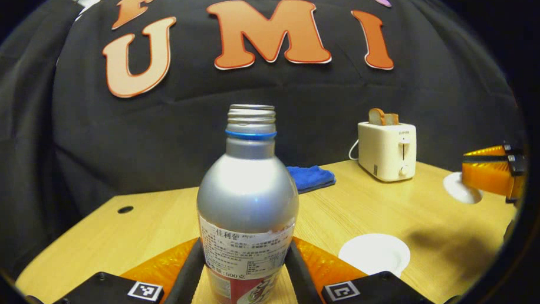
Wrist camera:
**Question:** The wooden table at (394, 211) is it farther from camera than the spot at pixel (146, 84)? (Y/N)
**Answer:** N.

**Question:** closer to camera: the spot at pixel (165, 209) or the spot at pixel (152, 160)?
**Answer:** spot at pixel (165, 209)

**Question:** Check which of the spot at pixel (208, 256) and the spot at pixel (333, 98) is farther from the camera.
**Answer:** spot at pixel (333, 98)

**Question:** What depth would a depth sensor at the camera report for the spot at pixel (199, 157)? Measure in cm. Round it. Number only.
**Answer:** 55

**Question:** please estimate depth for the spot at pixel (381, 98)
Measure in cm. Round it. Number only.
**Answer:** 58

